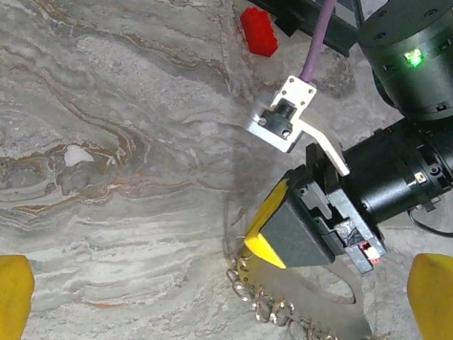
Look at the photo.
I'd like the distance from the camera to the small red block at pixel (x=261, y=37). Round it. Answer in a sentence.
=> In this image, the depth of the small red block at pixel (x=261, y=37) is roughly 47 cm.
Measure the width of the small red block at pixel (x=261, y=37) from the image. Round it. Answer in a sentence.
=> Edge to edge, the small red block at pixel (x=261, y=37) spans 4 cm.
